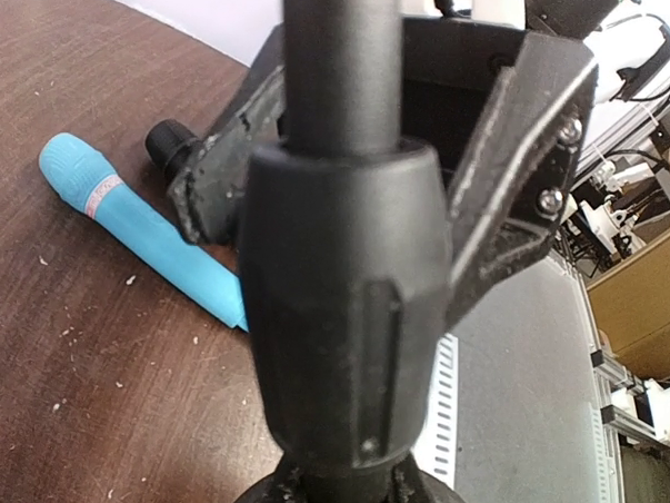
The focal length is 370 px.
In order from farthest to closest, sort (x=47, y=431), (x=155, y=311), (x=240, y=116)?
1. (x=155, y=311)
2. (x=47, y=431)
3. (x=240, y=116)

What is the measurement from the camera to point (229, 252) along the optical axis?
302 mm

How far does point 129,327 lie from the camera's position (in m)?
0.22

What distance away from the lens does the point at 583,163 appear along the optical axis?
535 millimetres

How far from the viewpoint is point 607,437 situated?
1.508ft

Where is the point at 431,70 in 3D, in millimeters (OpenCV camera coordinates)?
(29, -55, 102)

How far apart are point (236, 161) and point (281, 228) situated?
0.05 m

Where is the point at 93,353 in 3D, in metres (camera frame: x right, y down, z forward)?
(-0.156, 0.065, 0.202)

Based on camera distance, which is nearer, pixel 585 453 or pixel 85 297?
pixel 85 297

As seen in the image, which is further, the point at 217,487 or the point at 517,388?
the point at 517,388

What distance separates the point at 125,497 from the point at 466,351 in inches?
13.85

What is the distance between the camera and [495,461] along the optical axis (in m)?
0.32

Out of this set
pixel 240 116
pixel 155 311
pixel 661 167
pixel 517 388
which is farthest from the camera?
pixel 661 167

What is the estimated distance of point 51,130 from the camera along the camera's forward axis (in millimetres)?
262

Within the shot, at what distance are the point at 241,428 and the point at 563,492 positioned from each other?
41.2cm

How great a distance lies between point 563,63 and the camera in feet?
0.23

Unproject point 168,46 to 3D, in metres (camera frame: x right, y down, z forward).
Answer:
(-0.222, -0.273, 0.414)

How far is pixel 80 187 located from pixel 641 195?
1326 mm

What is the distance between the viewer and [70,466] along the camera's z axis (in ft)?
0.51

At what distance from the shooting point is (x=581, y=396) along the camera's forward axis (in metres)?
0.48

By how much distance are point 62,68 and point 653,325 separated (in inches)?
114.76

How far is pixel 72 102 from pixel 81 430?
298 mm

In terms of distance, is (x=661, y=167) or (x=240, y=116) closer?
(x=240, y=116)
